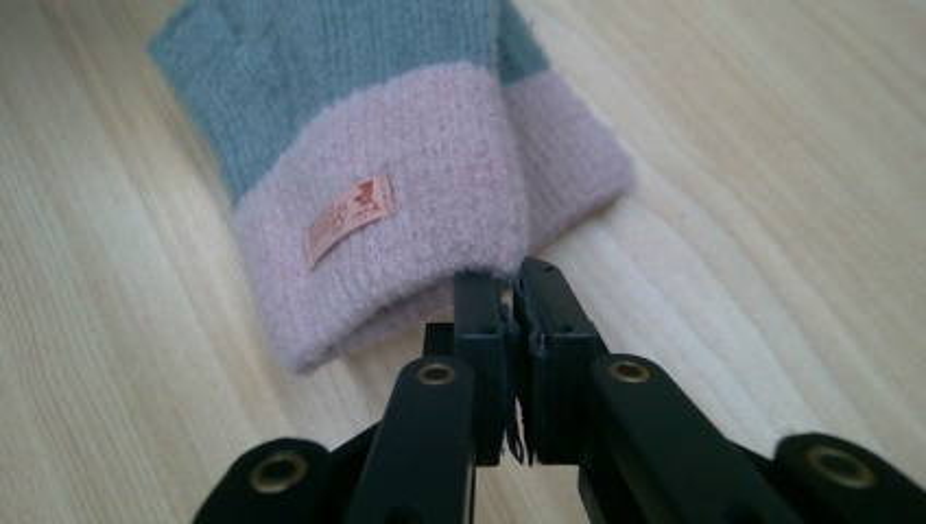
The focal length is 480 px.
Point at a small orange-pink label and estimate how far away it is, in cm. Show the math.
Pixel: (350, 219)
Endpoints: (306, 245), (390, 185)
Size in pixels = √((390 − 306)² + (245 − 185)²) = 103 px
Real size ≈ 3.0 cm
Depth = focal length × real size / size in pixels = 480 × 3.0 / 103 = 14.0 cm
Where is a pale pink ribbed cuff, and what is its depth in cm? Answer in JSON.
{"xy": [416, 206], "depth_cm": 10.9}
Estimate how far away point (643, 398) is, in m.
0.06
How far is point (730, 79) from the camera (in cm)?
17.7
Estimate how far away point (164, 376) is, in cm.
15.1
